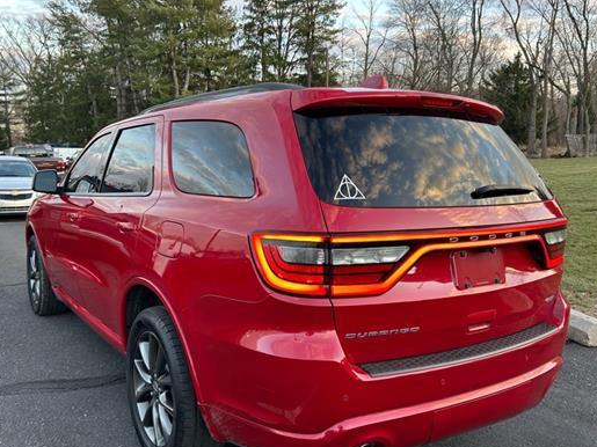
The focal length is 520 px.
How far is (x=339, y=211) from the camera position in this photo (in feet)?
6.27

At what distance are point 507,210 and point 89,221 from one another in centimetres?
256

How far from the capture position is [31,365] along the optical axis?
3.89 meters

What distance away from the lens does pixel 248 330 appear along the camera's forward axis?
1.96 m

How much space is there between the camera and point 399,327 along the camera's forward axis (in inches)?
77.3

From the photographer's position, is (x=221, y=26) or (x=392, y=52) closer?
(x=221, y=26)

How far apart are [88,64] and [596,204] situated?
47.1 m

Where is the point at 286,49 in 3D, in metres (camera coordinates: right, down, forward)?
(-0.99, -14.39, 43.63)

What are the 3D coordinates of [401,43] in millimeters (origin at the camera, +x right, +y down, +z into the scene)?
(9814, -17193, 51017)

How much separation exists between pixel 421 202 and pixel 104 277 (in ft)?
6.84

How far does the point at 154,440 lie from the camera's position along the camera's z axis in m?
2.66

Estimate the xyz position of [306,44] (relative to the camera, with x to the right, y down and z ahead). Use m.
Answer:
(0.63, -14.57, 43.15)

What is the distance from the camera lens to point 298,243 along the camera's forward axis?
6.19 ft

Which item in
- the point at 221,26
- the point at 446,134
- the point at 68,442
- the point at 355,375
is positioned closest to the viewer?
the point at 355,375

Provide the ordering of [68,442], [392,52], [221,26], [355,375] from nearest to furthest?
[355,375]
[68,442]
[221,26]
[392,52]

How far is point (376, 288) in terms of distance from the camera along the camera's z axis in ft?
6.29

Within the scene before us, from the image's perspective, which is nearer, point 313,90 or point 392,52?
point 313,90

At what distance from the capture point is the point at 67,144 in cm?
5157

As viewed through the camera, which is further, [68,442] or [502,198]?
[68,442]

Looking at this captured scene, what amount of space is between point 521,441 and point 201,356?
77.0 inches

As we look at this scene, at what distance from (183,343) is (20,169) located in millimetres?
13100

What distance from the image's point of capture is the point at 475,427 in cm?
226

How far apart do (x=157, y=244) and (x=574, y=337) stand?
356 centimetres
